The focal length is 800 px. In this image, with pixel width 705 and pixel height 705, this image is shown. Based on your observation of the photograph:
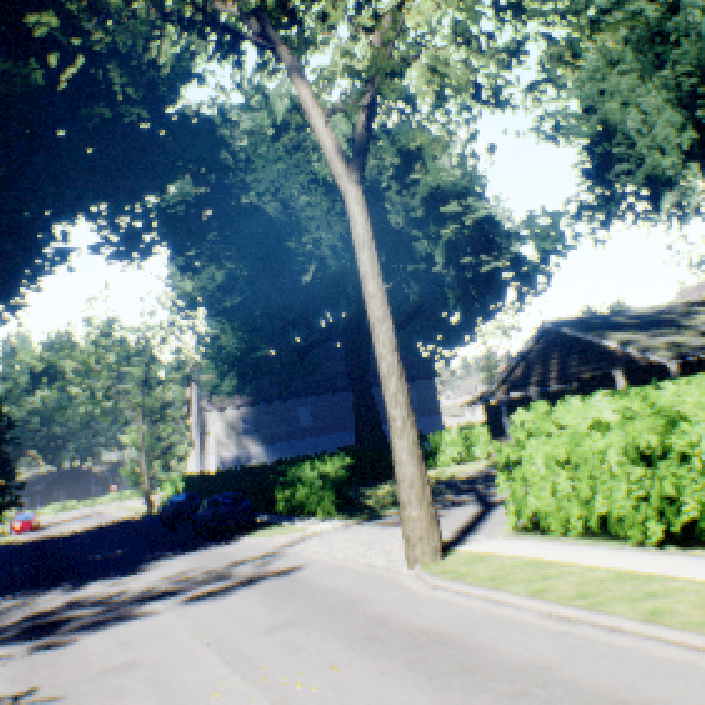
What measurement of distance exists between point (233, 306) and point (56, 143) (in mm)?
27109

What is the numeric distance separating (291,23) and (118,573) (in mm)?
18963

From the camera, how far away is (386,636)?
12935 mm

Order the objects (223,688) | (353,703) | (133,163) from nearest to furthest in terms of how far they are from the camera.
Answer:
(353,703) < (223,688) < (133,163)

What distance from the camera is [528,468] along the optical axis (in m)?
19.4

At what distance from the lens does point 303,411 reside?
75998mm

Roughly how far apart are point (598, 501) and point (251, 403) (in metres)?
51.0

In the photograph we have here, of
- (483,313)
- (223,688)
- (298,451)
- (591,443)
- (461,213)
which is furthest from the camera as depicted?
(298,451)

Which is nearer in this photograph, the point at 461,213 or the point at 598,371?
the point at 598,371

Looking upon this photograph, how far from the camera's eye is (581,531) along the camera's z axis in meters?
17.9

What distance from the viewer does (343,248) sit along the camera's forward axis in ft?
164

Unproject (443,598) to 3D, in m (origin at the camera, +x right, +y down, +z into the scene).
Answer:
(1.59, 4.22, 14.90)

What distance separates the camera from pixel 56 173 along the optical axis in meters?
35.4

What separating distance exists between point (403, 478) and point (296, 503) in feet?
61.0

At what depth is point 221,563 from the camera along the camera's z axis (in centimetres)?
2506

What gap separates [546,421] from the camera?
20.1 meters

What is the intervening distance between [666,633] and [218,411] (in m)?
56.8

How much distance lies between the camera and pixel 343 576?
18.9 m

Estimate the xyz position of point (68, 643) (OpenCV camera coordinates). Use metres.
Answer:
(-5.69, 5.66, 16.78)

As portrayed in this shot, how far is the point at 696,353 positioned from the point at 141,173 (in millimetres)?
26927

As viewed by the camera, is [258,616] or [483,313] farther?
[483,313]

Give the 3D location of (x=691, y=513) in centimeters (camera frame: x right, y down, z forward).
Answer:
(589, 269, 1458)

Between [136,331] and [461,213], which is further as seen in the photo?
[136,331]
